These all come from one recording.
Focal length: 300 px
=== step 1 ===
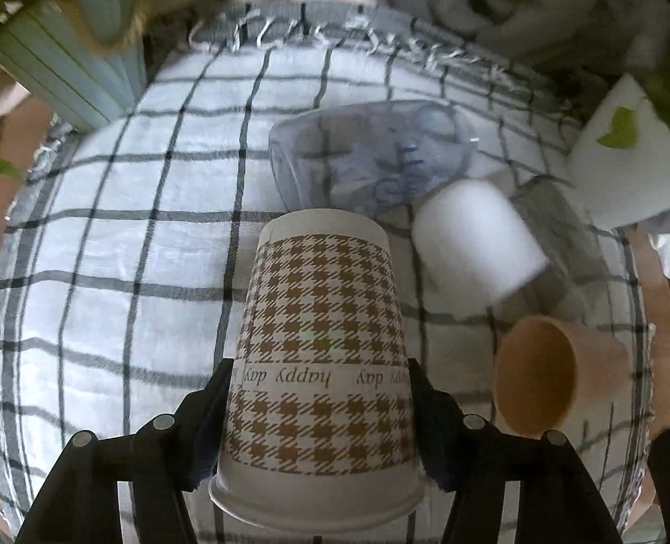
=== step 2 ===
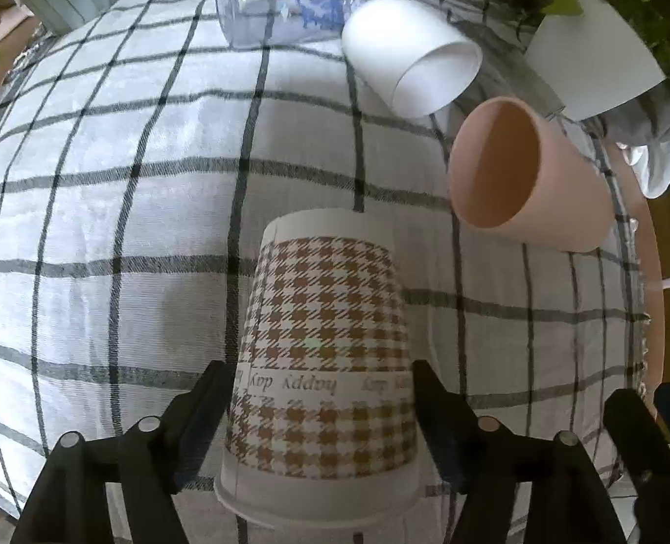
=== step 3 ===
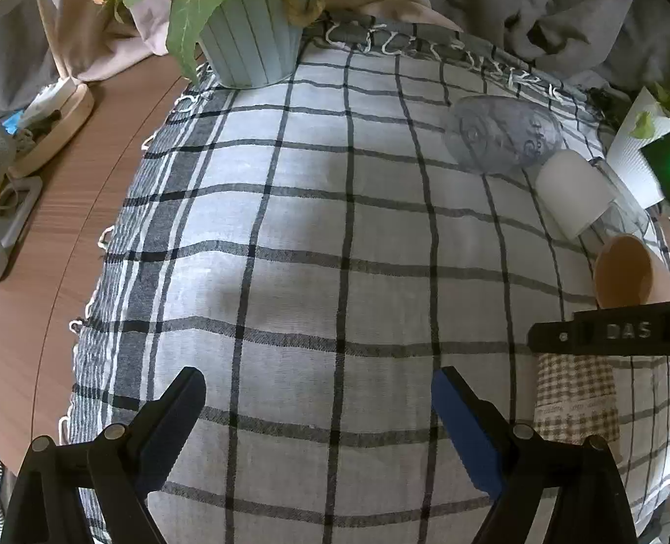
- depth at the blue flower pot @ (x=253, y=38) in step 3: 21.1 centimeters.
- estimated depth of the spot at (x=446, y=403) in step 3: 9.3 centimeters.
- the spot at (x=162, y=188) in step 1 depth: 18.5 centimeters.
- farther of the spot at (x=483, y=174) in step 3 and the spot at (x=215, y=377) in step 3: The spot at (x=483, y=174) in step 3.
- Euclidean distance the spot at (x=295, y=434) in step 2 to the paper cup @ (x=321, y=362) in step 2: 2.0 centimeters.
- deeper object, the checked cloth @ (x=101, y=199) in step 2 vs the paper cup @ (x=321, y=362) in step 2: The checked cloth.
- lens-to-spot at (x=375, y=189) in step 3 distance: 22.1 centimeters.
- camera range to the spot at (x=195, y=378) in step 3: 9.3 centimeters.
